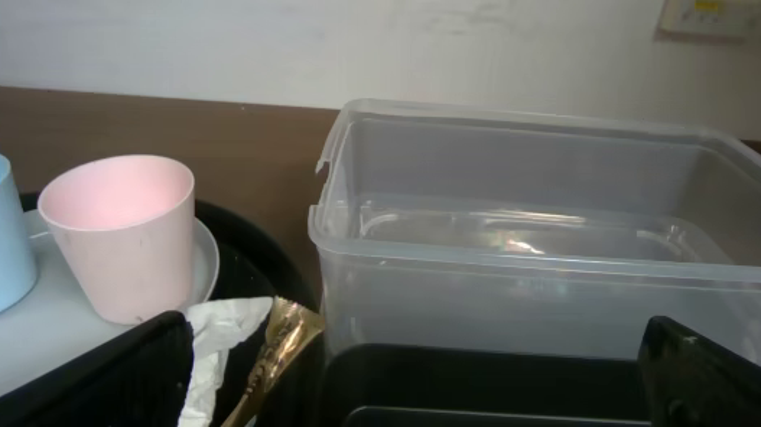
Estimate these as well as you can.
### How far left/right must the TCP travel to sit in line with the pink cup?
Left by 18.7 centimetres

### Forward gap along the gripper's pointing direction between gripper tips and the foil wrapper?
11.6 centimetres

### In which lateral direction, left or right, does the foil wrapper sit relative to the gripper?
Left

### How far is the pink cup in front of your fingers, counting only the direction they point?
18.3 centimetres

